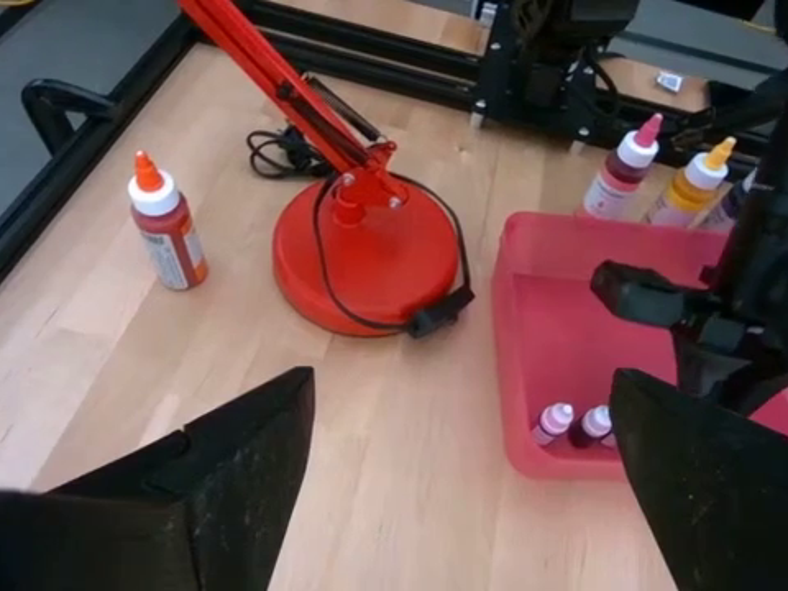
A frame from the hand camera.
What's the bottle near (161,214)'s width?
3.3 centimetres

Let me know the depth of the bottle near (161,214).
33.3 centimetres

